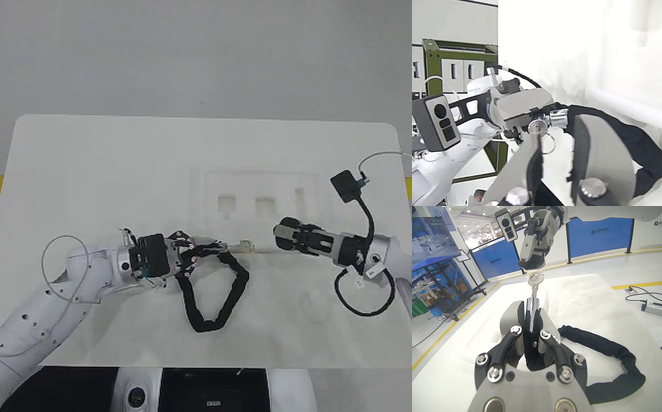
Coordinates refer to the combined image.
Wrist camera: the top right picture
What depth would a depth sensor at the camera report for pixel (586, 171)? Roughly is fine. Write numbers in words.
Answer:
Ten centimetres
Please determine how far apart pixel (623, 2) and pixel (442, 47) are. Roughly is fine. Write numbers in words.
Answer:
One hundred two centimetres
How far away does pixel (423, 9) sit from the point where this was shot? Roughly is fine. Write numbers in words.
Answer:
One hundred seventy-eight centimetres
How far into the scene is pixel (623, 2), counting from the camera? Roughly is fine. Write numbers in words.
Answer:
Twenty-five centimetres
